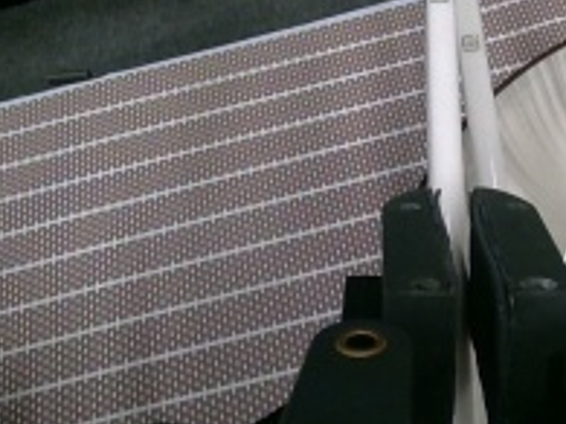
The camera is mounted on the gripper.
Need depth of the spot at pixel <222, 85> from the camera. Answer in cm. Number only. Answer: 21.8
Can you tell me whether the spot at pixel <123, 76> or the spot at pixel <100, 408> is closer to the camera? Answer: spot at pixel <100, 408>
Using depth, how far is the spot at pixel <538, 74> from the spot at pixel <100, 408>? Answer in cm. Number only. Answer: 14.4
Find the depth of the spot at pixel <24, 204>. Answer in cm. Number only. Answer: 21.8
Which is the closer of the two, the spot at pixel <538, 74> or the spot at pixel <253, 161>? Answer: spot at pixel <538, 74>
